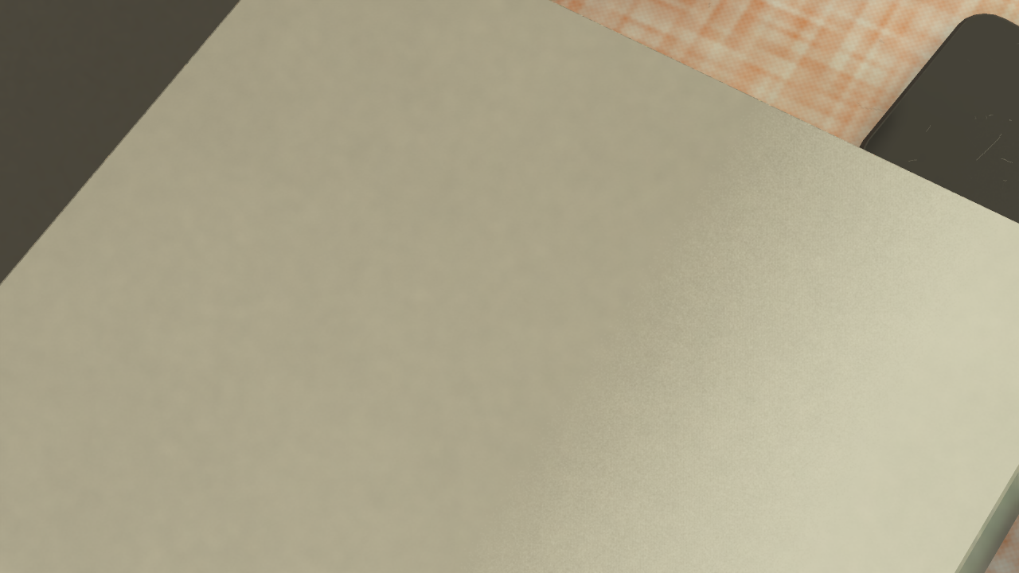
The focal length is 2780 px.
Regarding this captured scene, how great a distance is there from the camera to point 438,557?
0.688m

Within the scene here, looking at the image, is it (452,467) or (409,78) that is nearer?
(452,467)

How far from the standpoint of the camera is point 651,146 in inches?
29.70

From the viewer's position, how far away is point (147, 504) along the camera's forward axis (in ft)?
2.289

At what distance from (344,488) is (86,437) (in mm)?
68

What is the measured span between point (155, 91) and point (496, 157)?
55.5 cm

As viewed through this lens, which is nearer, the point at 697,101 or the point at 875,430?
the point at 875,430

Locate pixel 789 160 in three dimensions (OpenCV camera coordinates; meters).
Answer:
(0.076, -0.034, 0.751)

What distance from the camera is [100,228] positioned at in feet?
2.437

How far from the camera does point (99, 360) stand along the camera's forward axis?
2.364ft

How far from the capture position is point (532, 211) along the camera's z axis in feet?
2.439

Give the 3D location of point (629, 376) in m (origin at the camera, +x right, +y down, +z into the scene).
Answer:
(0.031, 0.023, 0.715)

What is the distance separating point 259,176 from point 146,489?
0.099m

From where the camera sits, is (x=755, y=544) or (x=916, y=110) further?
(x=916, y=110)

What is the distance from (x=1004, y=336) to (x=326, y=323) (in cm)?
17.6

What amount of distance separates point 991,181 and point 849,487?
137 millimetres

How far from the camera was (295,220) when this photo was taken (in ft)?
2.438

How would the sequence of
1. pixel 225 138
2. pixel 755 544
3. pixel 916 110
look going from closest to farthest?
1. pixel 755 544
2. pixel 225 138
3. pixel 916 110

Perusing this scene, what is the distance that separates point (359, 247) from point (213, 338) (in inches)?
1.83

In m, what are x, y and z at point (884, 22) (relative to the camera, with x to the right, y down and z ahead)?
(0.113, -0.079, 0.837)

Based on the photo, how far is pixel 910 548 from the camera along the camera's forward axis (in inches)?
27.08

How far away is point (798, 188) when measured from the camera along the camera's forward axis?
74.6 centimetres

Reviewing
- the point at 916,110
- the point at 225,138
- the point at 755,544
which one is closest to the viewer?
the point at 755,544
